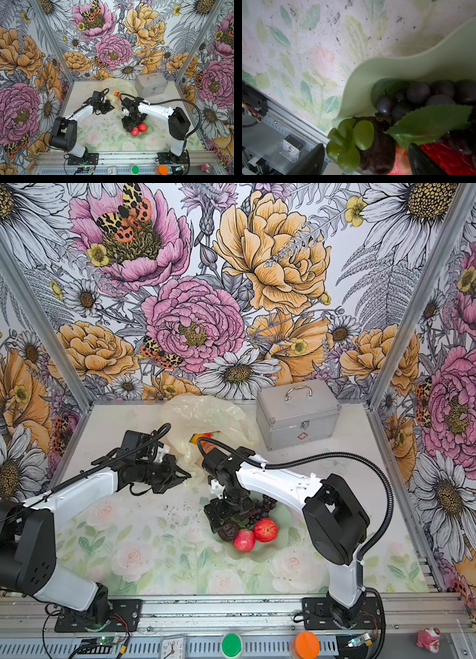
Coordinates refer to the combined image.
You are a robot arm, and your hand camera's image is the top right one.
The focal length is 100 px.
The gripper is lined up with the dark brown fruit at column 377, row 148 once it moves 1.0 cm to the right and 1.3 cm up.
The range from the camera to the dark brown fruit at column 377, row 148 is 8.1 cm.
